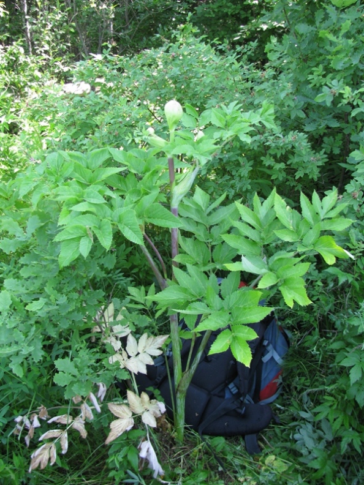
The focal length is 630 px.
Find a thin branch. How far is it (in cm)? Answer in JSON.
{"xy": [157, 254], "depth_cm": 158.0}
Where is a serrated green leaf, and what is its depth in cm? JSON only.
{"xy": [173, 296], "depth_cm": 140.9}
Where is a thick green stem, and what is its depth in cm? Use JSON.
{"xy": [175, 319], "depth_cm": 157.4}
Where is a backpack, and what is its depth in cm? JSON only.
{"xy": [228, 385], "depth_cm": 176.2}
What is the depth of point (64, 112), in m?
2.098
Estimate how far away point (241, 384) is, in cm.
172.7
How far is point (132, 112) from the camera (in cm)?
194.2
